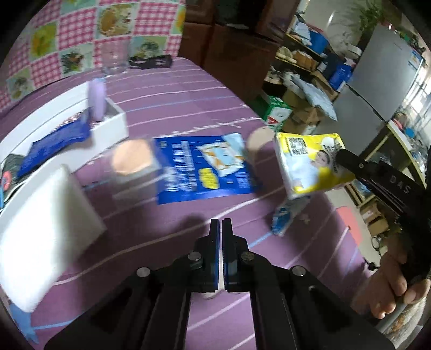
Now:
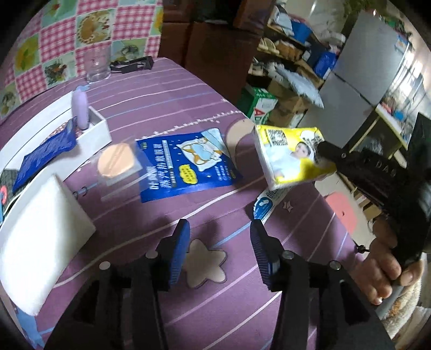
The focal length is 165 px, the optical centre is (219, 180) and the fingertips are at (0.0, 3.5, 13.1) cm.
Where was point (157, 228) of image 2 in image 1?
[175, 233]
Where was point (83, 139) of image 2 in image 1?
[98, 131]
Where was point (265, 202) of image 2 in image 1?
[284, 213]
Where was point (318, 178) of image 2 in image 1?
[336, 187]
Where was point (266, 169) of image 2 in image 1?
[285, 178]
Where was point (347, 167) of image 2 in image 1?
[365, 177]
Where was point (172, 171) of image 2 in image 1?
[193, 174]
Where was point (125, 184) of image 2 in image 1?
[141, 183]
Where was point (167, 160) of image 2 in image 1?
[188, 161]
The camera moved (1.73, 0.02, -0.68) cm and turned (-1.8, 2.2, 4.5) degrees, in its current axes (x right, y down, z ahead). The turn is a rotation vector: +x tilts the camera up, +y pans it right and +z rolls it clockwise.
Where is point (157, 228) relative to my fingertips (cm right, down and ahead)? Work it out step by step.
Match in image 1: (175, 233)
Lens distortion: too large to triangulate
Depth ≈ 15.2 cm
Right of the camera ≈ -6.1 cm
Down from the camera ≈ 4.8 cm
From the fingertips = (right, down, depth) − fingertips = (-6.1, 4.8, 15.2) − (0.0, 3.5, 13.1) = (-6.1, 1.3, 2.1) cm
Would the fingertips close on that exact spot? no
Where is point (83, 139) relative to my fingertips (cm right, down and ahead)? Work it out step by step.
Match in image 1: (98, 131)
Lens distortion: too large to triangulate
Depth ≈ 14.6 cm
Right of the camera ≈ -16.5 cm
Down from the camera ≈ -5.0 cm
From the fingertips = (right, down, depth) − fingertips = (-16.5, -5.0, 14.6) − (0.0, 3.5, 13.1) = (-16.5, -8.5, 1.5) cm
Would the fingertips close on that exact spot? no
